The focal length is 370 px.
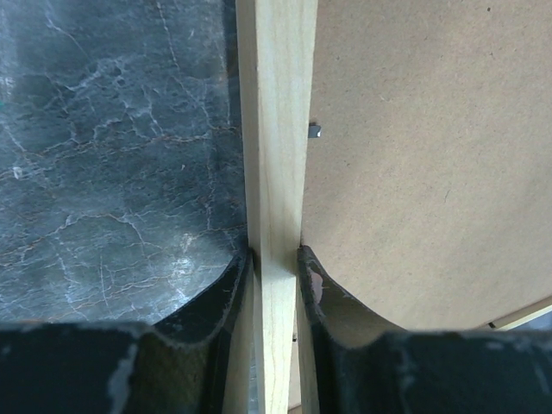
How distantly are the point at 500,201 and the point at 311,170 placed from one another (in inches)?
4.82

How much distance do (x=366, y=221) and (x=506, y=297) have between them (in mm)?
205

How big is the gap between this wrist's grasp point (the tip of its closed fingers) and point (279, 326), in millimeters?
37

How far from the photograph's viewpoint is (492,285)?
0.854 ft

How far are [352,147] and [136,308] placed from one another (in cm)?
10.4

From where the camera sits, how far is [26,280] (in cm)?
12.0

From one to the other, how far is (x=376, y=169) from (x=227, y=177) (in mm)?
56

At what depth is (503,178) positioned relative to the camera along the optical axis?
178mm

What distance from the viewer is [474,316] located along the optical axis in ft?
0.95

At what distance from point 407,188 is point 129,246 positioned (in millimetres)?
110

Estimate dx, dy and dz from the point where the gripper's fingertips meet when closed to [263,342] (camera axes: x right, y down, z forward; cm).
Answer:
(-0.5, 4.2, 1.8)

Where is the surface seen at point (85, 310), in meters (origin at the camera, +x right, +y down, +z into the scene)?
(-0.071, 0.038, 0.138)

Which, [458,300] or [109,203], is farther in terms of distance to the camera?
[458,300]

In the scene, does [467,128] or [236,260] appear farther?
[467,128]

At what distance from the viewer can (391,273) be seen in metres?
0.19

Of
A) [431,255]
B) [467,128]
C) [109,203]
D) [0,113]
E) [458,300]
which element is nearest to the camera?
[0,113]

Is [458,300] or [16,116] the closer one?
[16,116]

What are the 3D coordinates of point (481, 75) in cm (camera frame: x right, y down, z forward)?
(7.3, -4.7, 13.0)

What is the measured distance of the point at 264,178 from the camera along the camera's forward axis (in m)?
0.11

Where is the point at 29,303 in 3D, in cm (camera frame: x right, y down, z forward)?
(-8.4, 3.3, 12.6)

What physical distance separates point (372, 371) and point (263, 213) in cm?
9.1

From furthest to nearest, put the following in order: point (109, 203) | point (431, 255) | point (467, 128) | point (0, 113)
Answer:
point (431, 255) → point (467, 128) → point (109, 203) → point (0, 113)

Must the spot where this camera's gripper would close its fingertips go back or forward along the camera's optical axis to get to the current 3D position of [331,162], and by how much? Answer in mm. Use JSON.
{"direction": "back", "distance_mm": 20}

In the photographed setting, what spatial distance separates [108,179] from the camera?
4.29 inches

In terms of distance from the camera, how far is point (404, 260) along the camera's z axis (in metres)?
0.19

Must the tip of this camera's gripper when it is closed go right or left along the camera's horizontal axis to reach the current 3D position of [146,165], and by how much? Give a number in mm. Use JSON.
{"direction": "left", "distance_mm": 38}

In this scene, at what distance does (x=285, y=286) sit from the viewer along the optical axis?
0.15 meters
